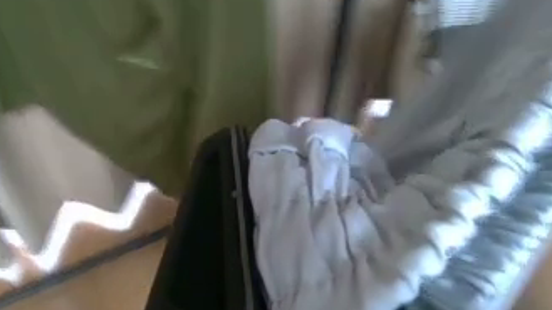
(1) How far do you reckon the spot at (111, 230) is from the spot at (123, 305) in meters?
Solution: 0.169 metres
(2) What's the range from the camera to the spot at (123, 305) in meters?
Solution: 1.027 metres
(3) please estimate depth for the spot at (143, 196)
Report lengths in meters.
Solution: 1.137 metres
(4) What is the distance between the camera and the spot at (111, 29) in meters?
Solution: 0.527 metres
(5) Give me the depth of the spot at (265, 89). Report lengths in meters.
Solution: 0.512 metres
(6) Which would the camera see as farther away: the spot at (111, 230) or the spot at (138, 113)?
Solution: the spot at (111, 230)
(7) How far from the camera would you say the spot at (331, 47) is in meters?
Solution: 1.064 metres
(8) Report the point-to-point distance between the spot at (143, 196) and the spot at (331, 47). Report lengths in meters.
Solution: 0.485 metres
